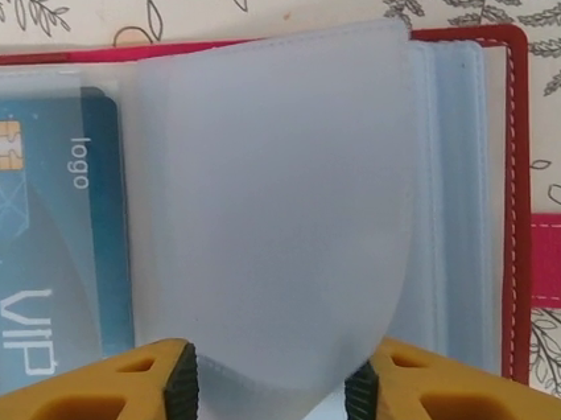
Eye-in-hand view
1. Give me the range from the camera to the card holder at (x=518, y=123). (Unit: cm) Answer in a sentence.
The depth is 11.6 centimetres.
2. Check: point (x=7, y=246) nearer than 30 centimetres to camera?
Yes.
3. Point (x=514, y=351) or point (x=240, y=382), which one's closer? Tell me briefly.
Point (x=240, y=382), by the look of it.
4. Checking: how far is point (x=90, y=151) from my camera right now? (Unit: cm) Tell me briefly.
11.6 centimetres from the camera.
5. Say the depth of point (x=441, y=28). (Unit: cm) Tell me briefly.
Roughly 11.4 centimetres from the viewpoint.
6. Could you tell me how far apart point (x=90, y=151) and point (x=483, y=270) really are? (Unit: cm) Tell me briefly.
Estimated: 9.2 centimetres.
